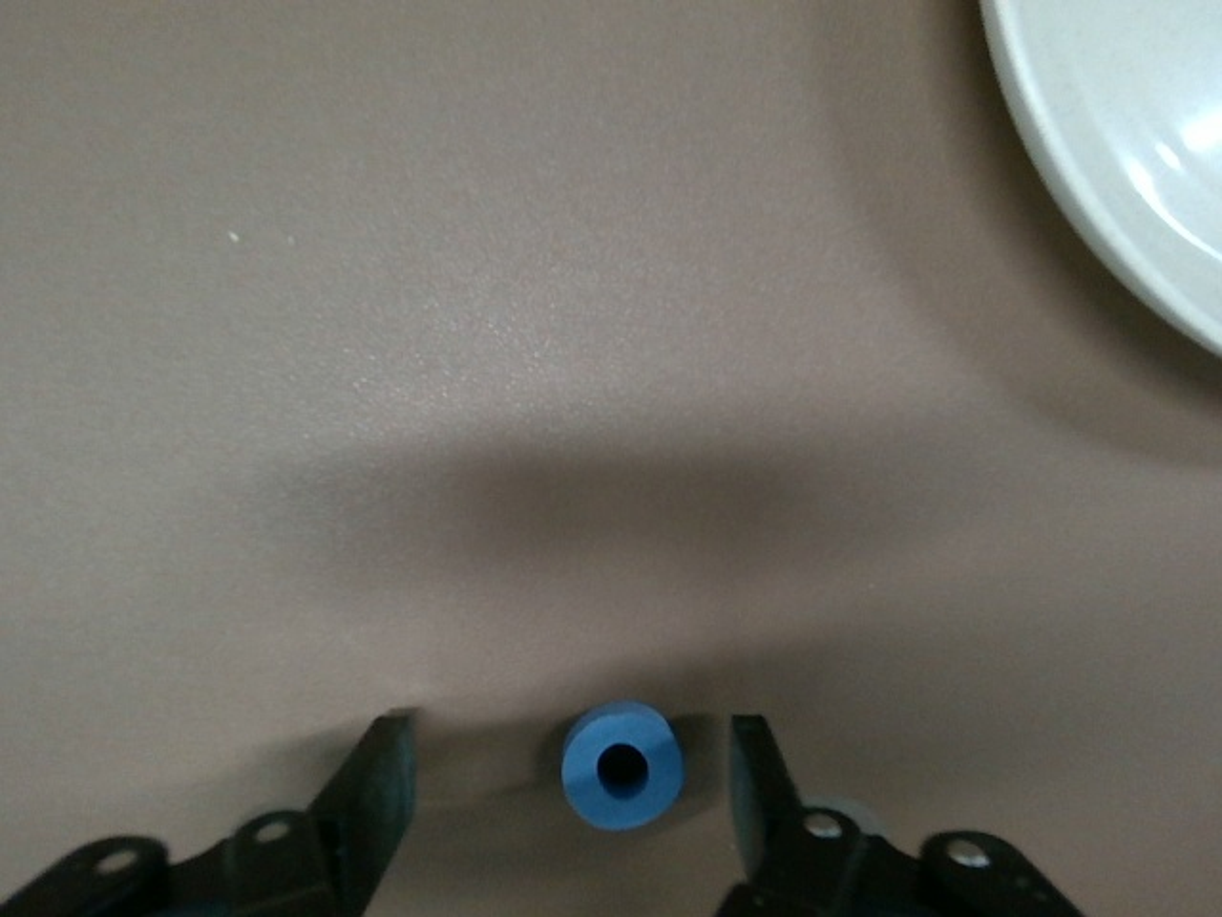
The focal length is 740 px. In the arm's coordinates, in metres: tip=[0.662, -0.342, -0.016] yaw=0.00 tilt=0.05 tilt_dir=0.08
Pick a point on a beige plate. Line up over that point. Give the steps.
Beige plate: at (1127, 172)
Spot straight below the gripper: (570, 746)
Error right in the image ≈ 0.118 m
Error up in the image ≈ 0.122 m
Image right, in the arm's axes = (cos(yaw), sin(yaw)) = (cos(0.00), sin(0.00)) = (1.000, 0.000)
Image up, in the arm's axes = (-sin(yaw), cos(yaw)) = (0.000, 1.000)
Move = error right × image right + error up × image up = 0.118 × (1.000, 0.000) + 0.122 × (0.000, 1.000) = (0.118, 0.122) m
Goal = tip + move = (0.662, -0.342) + (0.118, 0.122) = (0.780, -0.220) m
Distance to move = √(0.118² + 0.122²) = 0.170 m
Already lined up (within 0.02 m)? 0.170 ≥ 0.02, so no
